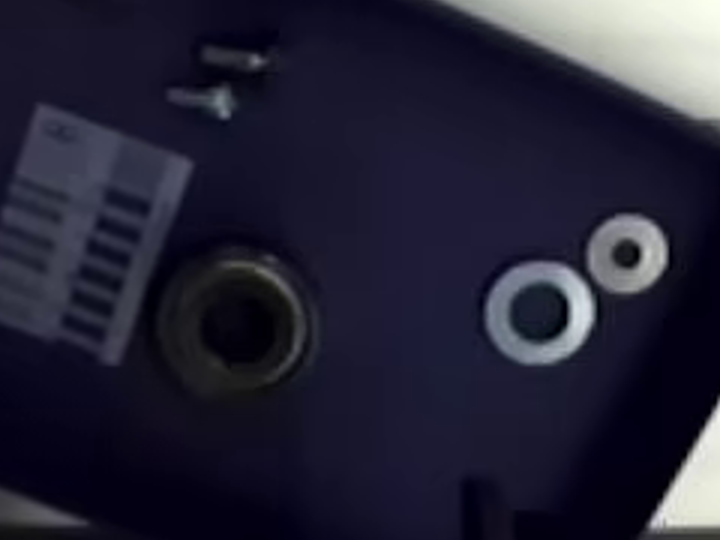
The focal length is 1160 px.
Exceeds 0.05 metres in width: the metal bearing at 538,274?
No
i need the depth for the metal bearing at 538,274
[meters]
Close to 0.241 metres.
